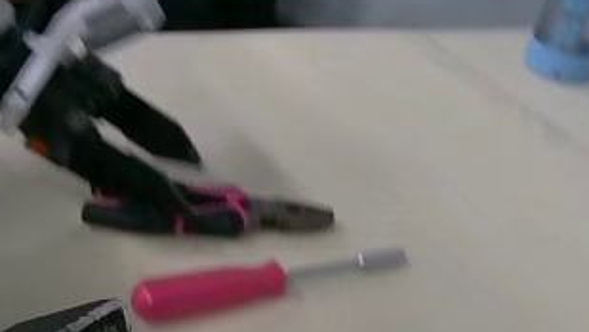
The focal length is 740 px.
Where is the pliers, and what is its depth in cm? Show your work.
Pixel: (214, 210)
Opposite edges: (84, 205), (332, 213)
Apparent size = sqrt((332 - 84)^2 + (213 - 205)^2) = 248 px
Real size ≈ 15.0 cm
Distance from the camera = focal length * real size / apparent size = 740 * 15.0 / 248 = 44.8 cm
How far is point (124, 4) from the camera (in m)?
0.403
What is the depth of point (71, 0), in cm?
41.4
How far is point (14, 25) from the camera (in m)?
0.404
